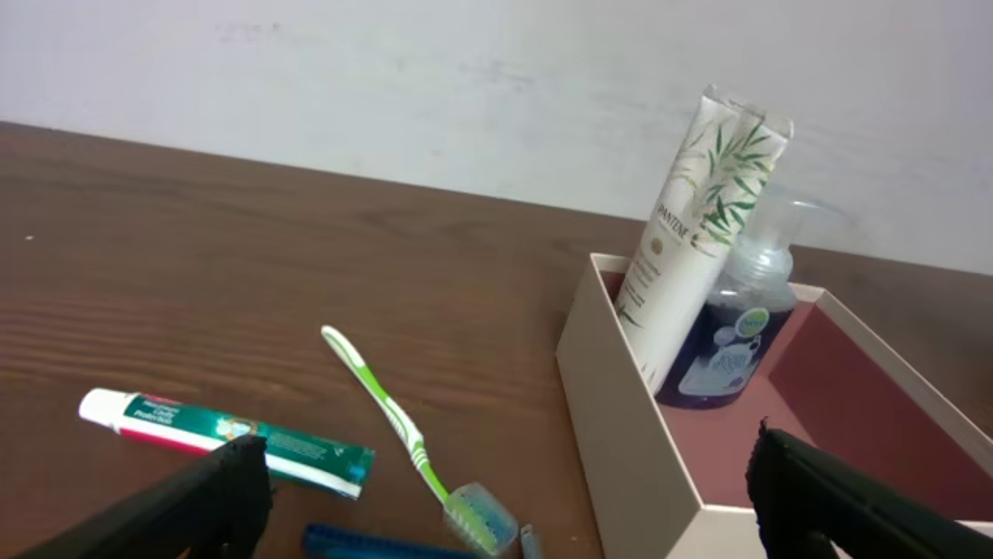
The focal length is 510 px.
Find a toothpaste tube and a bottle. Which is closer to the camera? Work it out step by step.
Toothpaste tube: at (163, 421), depth ≈ 25.1 cm
Bottle: at (750, 303), depth ≈ 31.8 cm
Compare the depths: 25.1 < 31.8
Closer to the camera: toothpaste tube
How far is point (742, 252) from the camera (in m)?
0.313
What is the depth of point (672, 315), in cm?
29.1
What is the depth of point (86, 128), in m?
0.533
